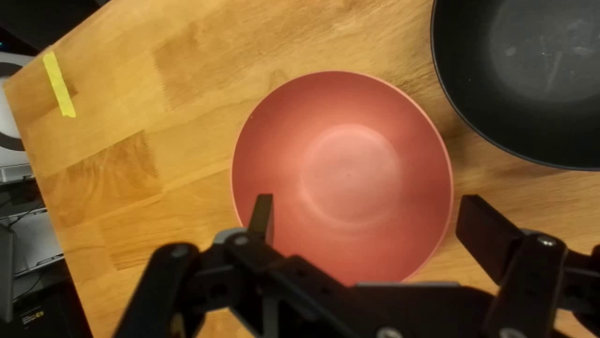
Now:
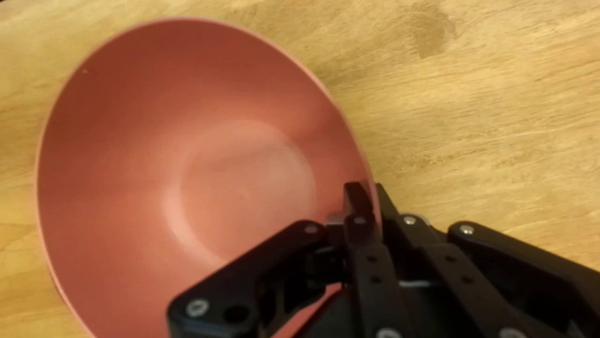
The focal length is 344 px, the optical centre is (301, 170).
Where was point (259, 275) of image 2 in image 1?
on the gripper
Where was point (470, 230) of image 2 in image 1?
on the gripper
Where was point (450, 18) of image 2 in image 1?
out of view
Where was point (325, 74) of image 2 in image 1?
out of view
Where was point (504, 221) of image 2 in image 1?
out of view
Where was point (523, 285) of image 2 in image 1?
on the gripper
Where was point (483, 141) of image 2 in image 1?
out of view
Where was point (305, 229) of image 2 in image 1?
on the gripper
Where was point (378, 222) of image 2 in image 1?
on the gripper
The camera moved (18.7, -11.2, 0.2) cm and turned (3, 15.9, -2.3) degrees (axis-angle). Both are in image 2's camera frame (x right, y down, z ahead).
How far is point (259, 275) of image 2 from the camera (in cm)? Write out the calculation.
In image 1: it moves with the camera, so can't triangulate
Estimated depth ≈ 9.6 cm
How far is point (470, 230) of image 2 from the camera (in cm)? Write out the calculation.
In image 1: it moves with the camera, so can't triangulate
Estimated depth ≈ 11.9 cm
